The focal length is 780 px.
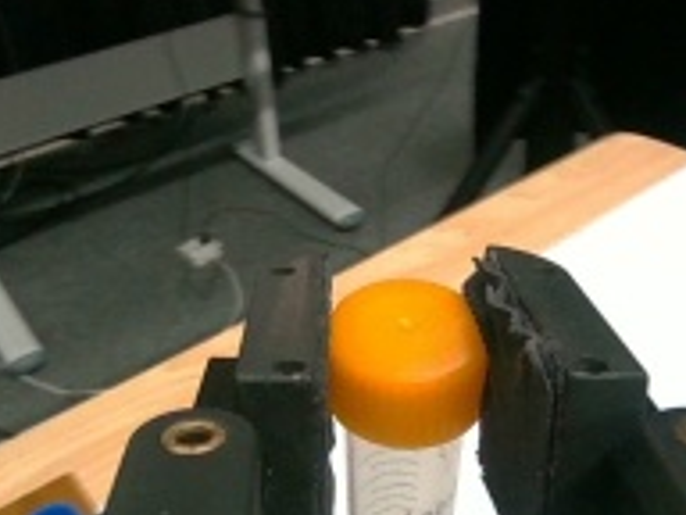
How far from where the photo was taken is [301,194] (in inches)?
70.98

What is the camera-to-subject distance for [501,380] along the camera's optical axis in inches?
3.51

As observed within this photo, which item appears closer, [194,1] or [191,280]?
[191,280]

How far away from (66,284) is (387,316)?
163.4cm

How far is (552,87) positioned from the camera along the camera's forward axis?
159.7 centimetres

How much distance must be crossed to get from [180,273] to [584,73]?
3.013ft

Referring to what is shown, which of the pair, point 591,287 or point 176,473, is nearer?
point 176,473

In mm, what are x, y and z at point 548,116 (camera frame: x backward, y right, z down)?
(-1630, 426, -291)

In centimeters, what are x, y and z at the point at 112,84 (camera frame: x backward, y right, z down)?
(-168.0, -49.6, -37.2)

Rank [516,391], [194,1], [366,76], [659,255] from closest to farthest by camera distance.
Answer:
[516,391], [659,255], [194,1], [366,76]

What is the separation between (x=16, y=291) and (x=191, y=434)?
5.519 ft

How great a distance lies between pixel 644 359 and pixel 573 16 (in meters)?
1.19

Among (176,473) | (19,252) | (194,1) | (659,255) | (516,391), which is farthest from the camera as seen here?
(194,1)

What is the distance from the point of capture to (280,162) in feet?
6.29

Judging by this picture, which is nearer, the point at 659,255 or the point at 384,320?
the point at 384,320

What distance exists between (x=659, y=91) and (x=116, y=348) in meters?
1.10

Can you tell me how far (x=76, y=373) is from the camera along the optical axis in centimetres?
138.3

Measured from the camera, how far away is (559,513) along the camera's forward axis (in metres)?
0.08

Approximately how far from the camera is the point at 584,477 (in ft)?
0.25

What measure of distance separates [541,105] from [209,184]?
0.82 meters

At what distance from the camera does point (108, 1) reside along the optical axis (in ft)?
6.40

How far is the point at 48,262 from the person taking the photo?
1.70m

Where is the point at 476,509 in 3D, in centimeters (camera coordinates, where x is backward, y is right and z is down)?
(-36.1, 6.3, 11.9)
